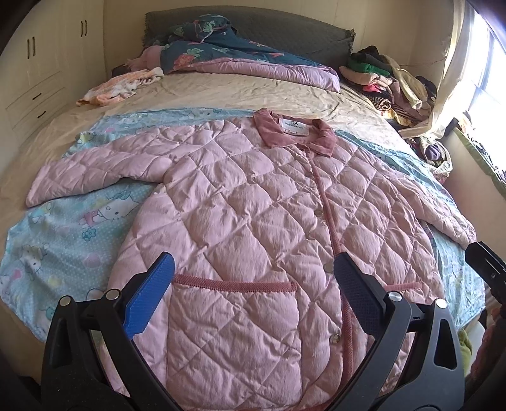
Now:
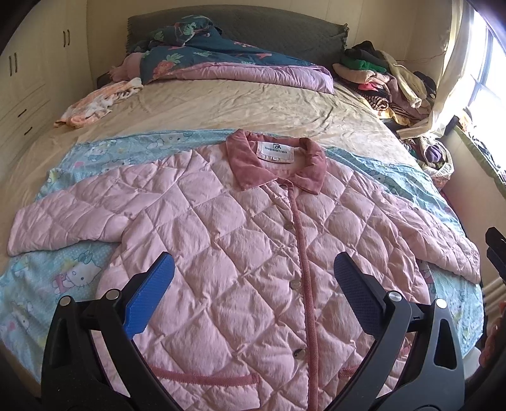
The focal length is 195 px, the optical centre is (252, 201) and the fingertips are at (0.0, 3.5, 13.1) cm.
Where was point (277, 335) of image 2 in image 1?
[310, 246]
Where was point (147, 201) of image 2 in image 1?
[189, 150]
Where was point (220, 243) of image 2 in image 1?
[255, 180]
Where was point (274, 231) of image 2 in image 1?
[297, 176]
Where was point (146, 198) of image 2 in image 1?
[188, 148]
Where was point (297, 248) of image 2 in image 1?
[317, 189]
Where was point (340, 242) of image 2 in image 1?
[350, 191]
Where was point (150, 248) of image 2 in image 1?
[195, 180]
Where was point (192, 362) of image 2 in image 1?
[235, 268]
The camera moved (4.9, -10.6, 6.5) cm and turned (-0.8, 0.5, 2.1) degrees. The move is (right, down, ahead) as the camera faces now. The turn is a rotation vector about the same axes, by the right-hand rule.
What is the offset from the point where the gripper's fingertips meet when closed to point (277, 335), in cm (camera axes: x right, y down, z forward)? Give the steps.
Same point in image 1: (310, 246)
Lens distortion: too large to triangulate
Depth by eye ~ 19.4 cm
Right of the camera ~ 3.0 cm
Down from the camera ~ 16.4 cm
Offset = (right, down, depth) - fingertips = (3.0, 16.4, 19.4) - (0.0, 3.5, 13.1) = (3.0, 12.9, 6.3) cm
Between the fingers? no
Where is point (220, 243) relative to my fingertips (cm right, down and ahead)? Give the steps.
Same point in image 1: (255, 180)
Lens distortion: small
Without the rotation = (255, 180) rotated by (0.8, -0.5, -2.1) degrees = (252, 177)
Parallax in y = 177 - 243 = -66 px
Pixels from centre = 177 - 201 = -24 px
Depth = (focal length * move down - pixels from centre * move ahead) / parallax = (195 * (-10.6) - (-24) * 6.5) / (-66) = (-2067 - (-156)) / (-66) = -1911 / (-66) = 29.0 cm
Right of the camera ~ -4.9 cm
Down from the camera ~ 6.4 cm
Offset = (right, down, depth) - fingertips = (-4.9, 6.4, 29.0) - (0.0, 3.5, 13.1) = (-4.9, 2.9, 15.9) cm
Between the fingers? no
